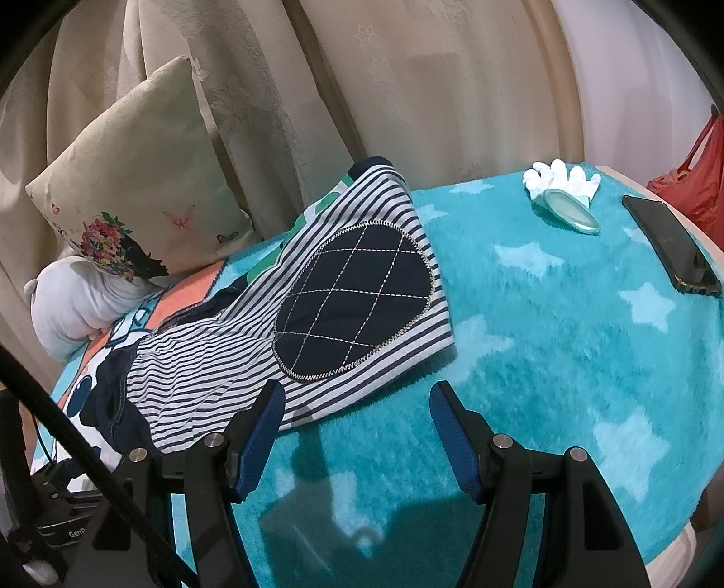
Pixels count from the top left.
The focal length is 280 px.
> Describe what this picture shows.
A black two-fingered gripper is in front of a bed with a turquoise cover, on which lie a black and white striped cloth, a floral cushion, a white pillow, a phone and a small white item with a pale green oval, with beige curtains behind.
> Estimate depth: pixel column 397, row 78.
23 centimetres.
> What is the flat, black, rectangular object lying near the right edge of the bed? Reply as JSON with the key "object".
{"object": "smartphone"}
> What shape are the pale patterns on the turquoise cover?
Five-pointed stars
